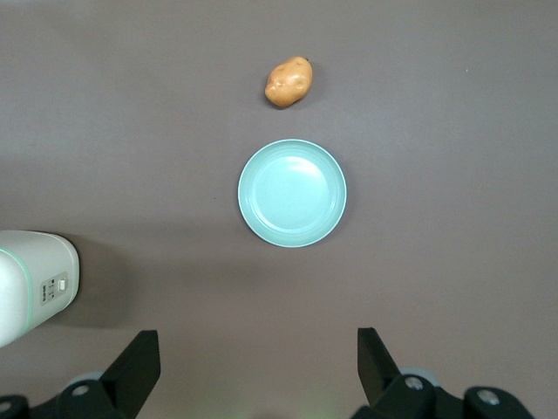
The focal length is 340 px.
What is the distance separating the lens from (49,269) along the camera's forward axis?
0.57 metres

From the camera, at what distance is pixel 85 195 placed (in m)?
0.65

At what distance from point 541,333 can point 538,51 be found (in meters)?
0.53

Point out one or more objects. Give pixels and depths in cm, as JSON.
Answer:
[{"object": "orange potato", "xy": [289, 81], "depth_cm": 56.3}, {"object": "pale green plate", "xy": [292, 192], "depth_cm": 62.7}, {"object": "cooker", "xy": [30, 289], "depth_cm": 52.7}]

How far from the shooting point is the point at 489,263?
0.64 meters

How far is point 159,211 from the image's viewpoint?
2.131ft

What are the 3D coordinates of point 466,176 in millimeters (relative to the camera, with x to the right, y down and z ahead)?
(341, -62, 623)

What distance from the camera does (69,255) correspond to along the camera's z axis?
2.068ft

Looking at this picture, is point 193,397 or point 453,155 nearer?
point 453,155

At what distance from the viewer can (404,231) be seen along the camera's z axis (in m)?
0.64

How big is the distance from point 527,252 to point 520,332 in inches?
6.25

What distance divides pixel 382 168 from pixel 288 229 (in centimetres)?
21.0

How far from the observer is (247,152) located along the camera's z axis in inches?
24.84

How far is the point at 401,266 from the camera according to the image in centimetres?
64.5

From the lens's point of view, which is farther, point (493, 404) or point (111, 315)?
point (111, 315)

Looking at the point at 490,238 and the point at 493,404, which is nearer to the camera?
the point at 493,404

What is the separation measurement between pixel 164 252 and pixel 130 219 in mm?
92

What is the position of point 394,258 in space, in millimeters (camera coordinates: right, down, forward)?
(214, 94, 643)
